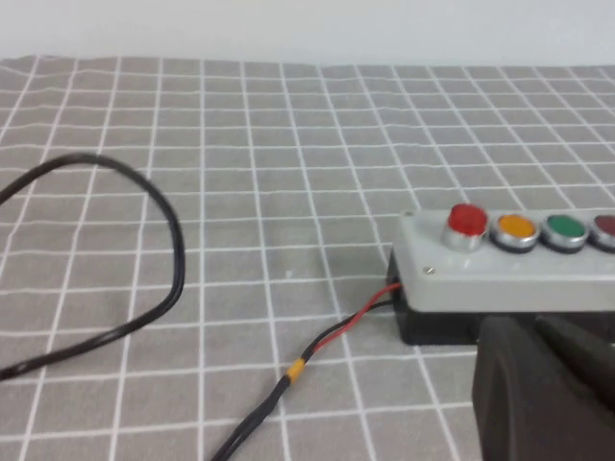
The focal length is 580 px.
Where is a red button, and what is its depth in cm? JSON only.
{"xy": [468, 218], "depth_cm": 37.0}
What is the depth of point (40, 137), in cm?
58.0
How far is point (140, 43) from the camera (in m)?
0.724
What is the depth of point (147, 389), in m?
0.360
